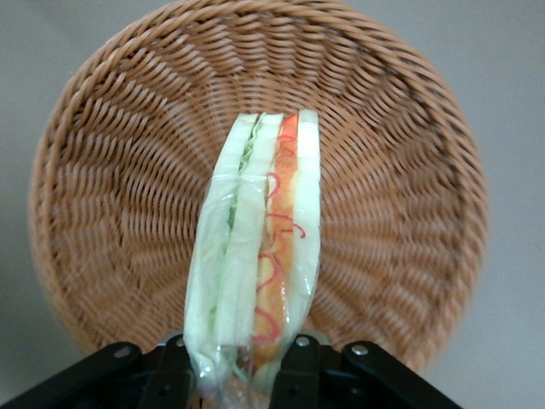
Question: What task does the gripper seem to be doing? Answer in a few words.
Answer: Moving a wrapped sandwich at a basket

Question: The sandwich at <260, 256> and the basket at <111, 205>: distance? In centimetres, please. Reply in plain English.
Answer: The real-world distance between the sandwich at <260, 256> and the basket at <111, 205> is approximately 17.4 cm.

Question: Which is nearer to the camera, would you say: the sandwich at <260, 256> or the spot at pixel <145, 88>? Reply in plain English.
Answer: From the camera's viewpoint, the closer of the sandwich at <260, 256> and the spot at pixel <145, 88> is the sandwich at <260, 256>.

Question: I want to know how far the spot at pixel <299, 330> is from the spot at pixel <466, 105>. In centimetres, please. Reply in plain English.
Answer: Taking depth into account, the spot at pixel <299, 330> and the spot at pixel <466, 105> are 22.5 cm apart.

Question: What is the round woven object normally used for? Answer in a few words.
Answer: Holding or carrying things

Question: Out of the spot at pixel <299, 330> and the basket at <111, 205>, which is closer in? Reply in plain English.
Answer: Between the spot at pixel <299, 330> and the basket at <111, 205>, the one closer to the camera is the spot at pixel <299, 330>.

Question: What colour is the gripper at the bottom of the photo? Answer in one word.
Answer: Black

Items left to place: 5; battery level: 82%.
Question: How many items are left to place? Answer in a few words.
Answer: 5 items

